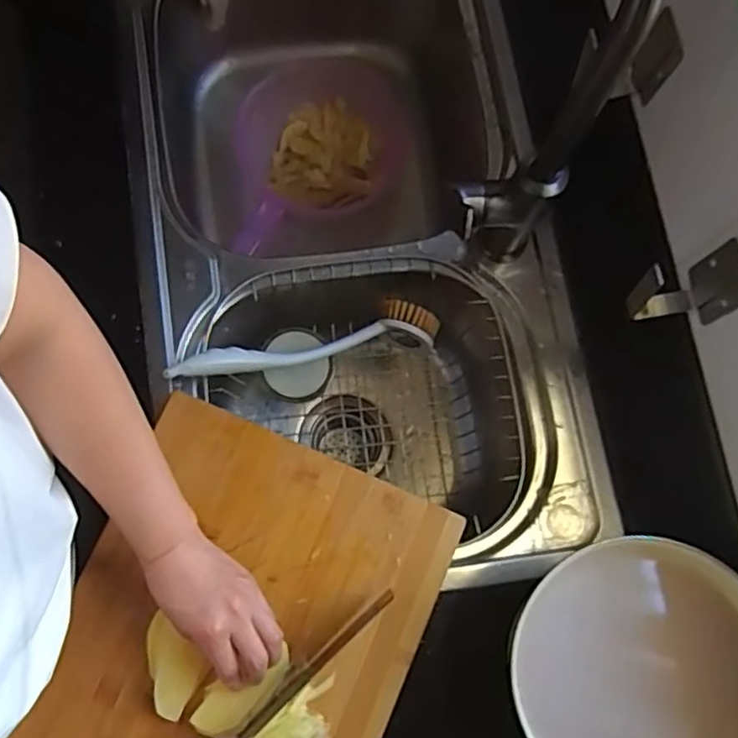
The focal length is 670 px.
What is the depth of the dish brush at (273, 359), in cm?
67.6
